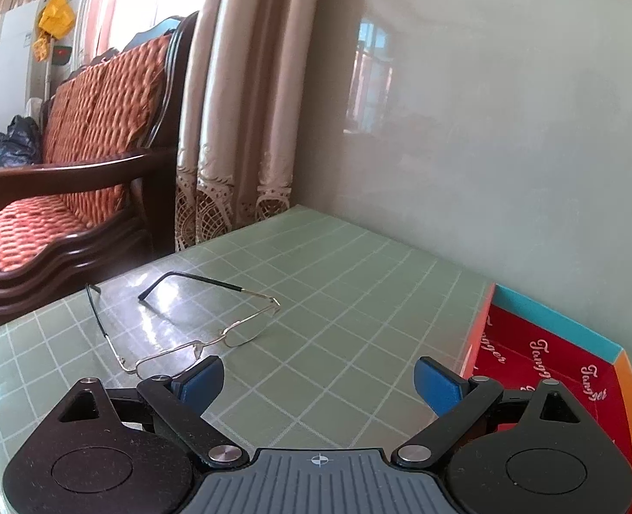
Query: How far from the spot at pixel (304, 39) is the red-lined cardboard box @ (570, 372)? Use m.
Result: 0.579 m
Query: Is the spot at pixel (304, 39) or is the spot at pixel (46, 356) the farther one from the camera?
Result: the spot at pixel (304, 39)
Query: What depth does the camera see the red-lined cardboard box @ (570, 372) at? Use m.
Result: 0.232 m
